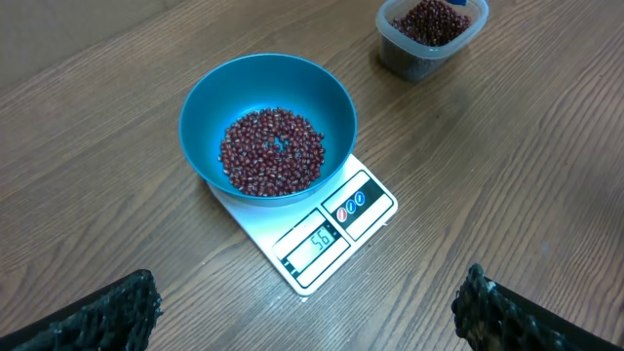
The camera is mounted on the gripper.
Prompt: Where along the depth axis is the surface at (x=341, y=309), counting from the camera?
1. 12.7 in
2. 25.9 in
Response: 1. 12.7 in

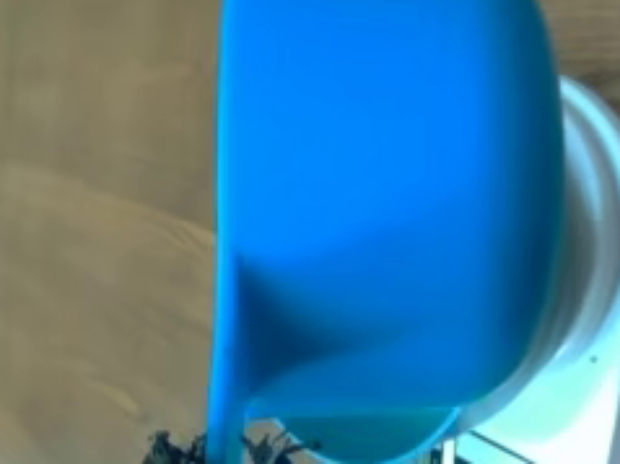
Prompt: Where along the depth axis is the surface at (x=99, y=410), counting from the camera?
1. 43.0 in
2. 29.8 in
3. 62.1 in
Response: 2. 29.8 in

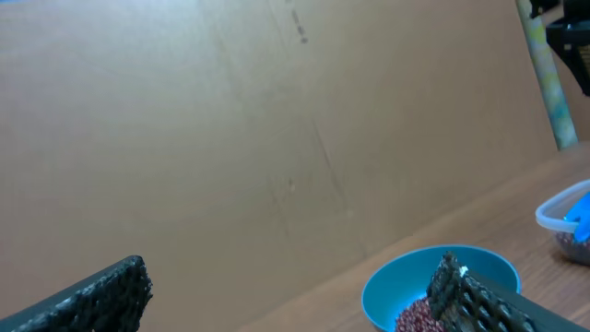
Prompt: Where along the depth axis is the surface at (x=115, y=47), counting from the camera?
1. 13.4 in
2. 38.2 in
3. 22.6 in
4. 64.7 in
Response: 3. 22.6 in

